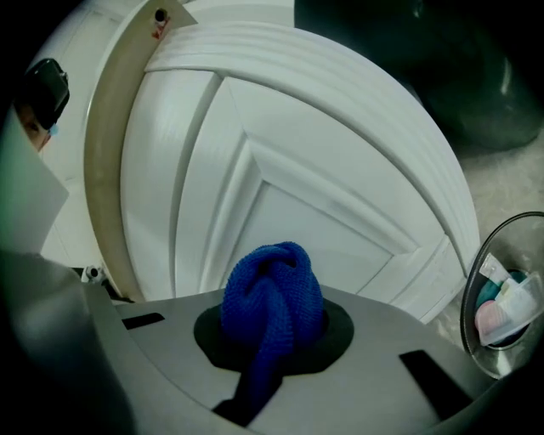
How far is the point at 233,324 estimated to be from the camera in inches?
2.12

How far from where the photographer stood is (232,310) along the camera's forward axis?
0.187 ft

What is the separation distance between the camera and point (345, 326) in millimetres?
48
